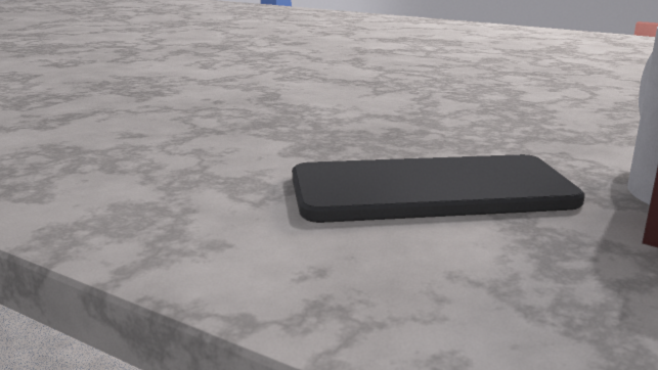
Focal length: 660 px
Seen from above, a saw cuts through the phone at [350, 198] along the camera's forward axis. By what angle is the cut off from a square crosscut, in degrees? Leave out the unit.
7
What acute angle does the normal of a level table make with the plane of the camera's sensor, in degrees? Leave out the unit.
20
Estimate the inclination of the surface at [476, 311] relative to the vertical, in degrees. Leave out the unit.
90
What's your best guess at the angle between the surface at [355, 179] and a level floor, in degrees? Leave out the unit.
0
